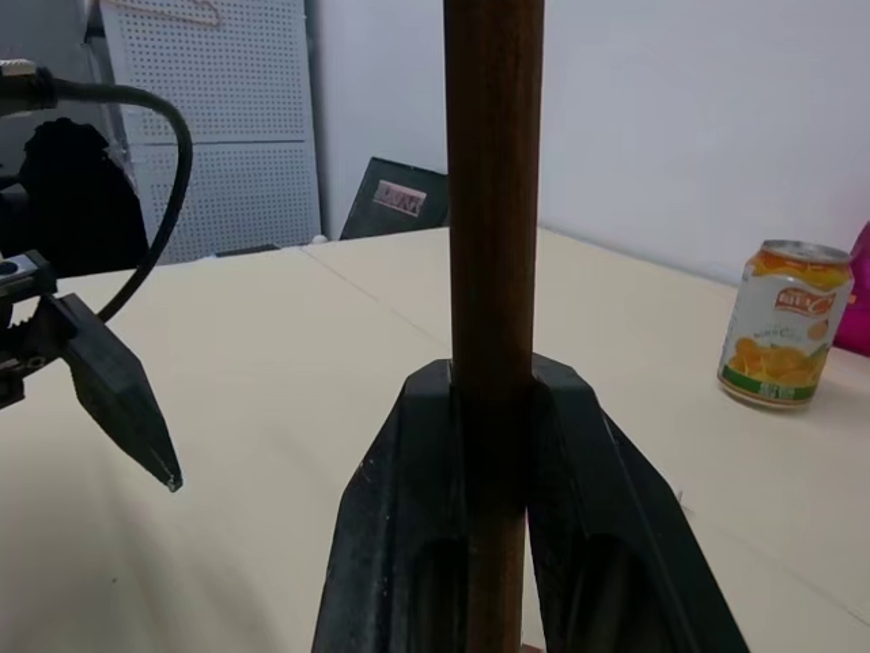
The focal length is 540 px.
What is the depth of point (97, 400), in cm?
16.0
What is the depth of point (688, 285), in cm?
62.4
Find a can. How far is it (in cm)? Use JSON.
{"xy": [785, 323], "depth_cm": 35.0}
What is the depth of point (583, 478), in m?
0.063
